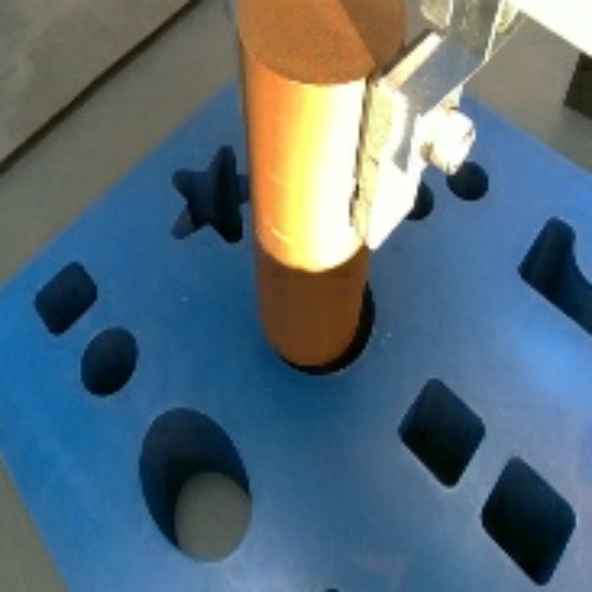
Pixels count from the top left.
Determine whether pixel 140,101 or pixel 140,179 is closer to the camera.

pixel 140,179

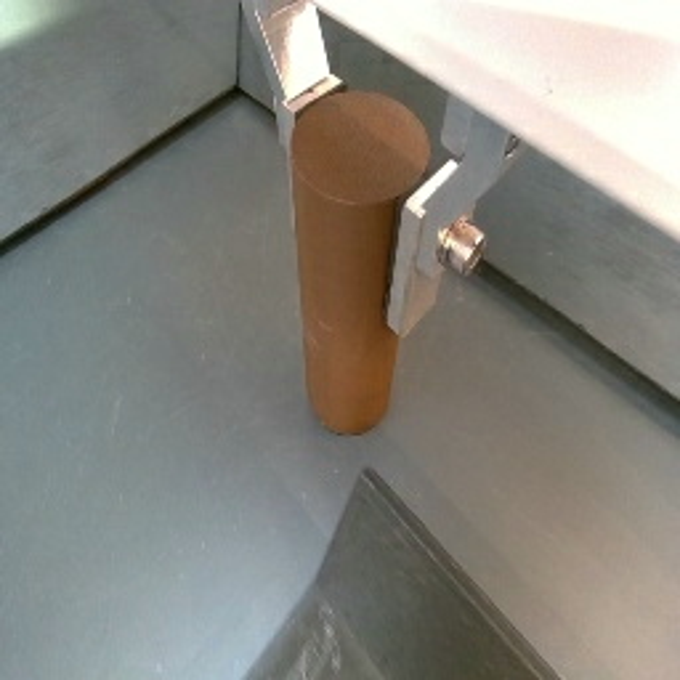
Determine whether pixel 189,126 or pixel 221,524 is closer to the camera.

pixel 221,524

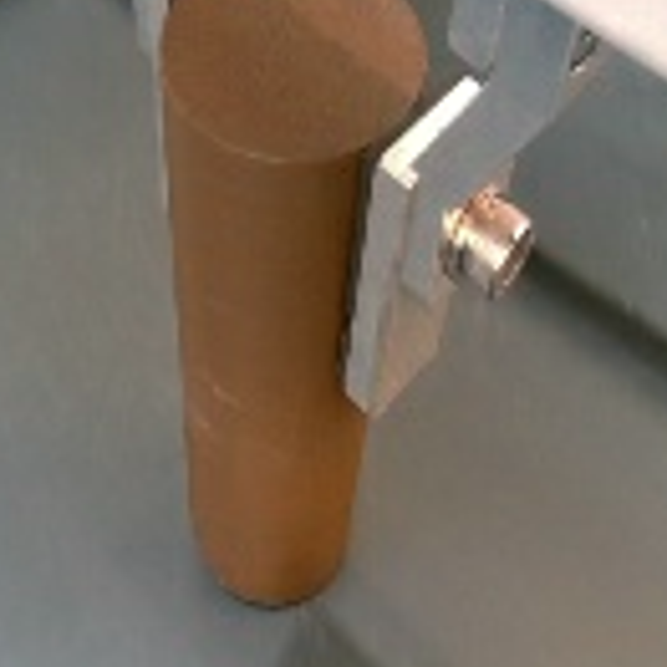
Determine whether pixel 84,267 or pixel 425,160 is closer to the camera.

pixel 425,160

